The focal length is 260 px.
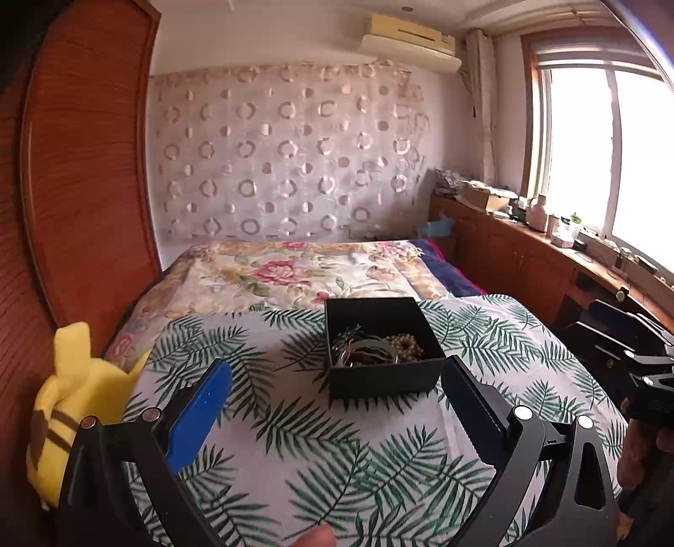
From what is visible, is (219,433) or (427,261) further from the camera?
(427,261)

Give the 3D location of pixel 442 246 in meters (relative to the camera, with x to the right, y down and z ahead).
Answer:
(0.819, -0.307, 1.864)

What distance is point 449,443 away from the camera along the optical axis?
0.21m

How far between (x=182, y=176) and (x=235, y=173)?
18.13 inches

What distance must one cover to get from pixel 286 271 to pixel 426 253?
800 millimetres

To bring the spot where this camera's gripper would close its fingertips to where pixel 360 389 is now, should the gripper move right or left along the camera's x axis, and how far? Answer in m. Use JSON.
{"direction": "right", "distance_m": 0.026}

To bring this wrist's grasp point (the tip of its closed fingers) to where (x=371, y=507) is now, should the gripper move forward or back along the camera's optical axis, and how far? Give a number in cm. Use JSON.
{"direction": "forward", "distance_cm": 3.1}

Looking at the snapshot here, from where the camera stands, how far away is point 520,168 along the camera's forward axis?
1.50 meters

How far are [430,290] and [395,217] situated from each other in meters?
1.30

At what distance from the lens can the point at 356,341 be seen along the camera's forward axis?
1.094 ft

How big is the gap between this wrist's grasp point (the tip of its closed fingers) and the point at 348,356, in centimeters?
18.6

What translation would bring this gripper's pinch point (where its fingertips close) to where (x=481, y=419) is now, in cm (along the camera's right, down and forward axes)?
(5.0, 1.1, -6.1)

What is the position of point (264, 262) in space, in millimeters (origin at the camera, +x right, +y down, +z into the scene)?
(-362, -119, 1261)

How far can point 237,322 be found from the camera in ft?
1.27

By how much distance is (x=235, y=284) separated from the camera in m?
1.05

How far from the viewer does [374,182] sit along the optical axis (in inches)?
79.87

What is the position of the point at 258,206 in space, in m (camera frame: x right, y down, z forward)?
(-0.628, -0.649, 1.961)

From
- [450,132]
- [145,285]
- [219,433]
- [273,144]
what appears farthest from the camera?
[450,132]

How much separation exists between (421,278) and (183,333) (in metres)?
1.04

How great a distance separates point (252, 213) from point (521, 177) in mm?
2199

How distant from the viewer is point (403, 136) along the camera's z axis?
185.4 cm

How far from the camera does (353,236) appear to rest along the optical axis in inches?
88.47

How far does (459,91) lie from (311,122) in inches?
56.94

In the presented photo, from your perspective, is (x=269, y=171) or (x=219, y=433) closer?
(x=219, y=433)

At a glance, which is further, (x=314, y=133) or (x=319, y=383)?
(x=314, y=133)

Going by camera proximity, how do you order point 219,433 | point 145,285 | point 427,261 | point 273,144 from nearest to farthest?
1. point 219,433
2. point 145,285
3. point 427,261
4. point 273,144

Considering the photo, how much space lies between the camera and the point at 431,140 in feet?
6.28
